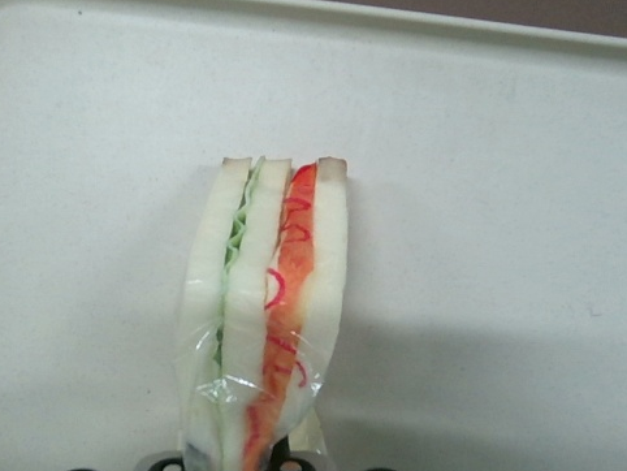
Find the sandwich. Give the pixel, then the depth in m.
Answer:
[273,302], 0.136 m

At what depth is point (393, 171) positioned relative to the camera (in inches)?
8.28

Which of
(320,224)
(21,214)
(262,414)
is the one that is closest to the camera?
(262,414)

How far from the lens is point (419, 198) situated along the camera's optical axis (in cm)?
21.1

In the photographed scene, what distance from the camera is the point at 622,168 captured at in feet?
0.707

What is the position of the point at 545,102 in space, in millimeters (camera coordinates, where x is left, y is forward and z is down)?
(-94, 214, -54)

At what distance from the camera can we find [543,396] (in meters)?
0.214

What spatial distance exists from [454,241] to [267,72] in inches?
4.05

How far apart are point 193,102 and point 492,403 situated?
17.7cm

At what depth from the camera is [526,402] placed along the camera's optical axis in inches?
8.41

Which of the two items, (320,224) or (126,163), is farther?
(126,163)

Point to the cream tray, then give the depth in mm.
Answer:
(514,210), 213 mm

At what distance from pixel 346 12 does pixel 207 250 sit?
11.6 centimetres

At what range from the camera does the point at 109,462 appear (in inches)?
8.07

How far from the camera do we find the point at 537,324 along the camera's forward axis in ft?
0.701

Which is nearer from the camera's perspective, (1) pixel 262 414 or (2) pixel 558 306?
(1) pixel 262 414

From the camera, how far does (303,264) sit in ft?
0.476

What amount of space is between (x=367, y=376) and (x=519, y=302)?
70mm

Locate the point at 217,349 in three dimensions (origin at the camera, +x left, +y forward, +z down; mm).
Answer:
(25, 129, 30)
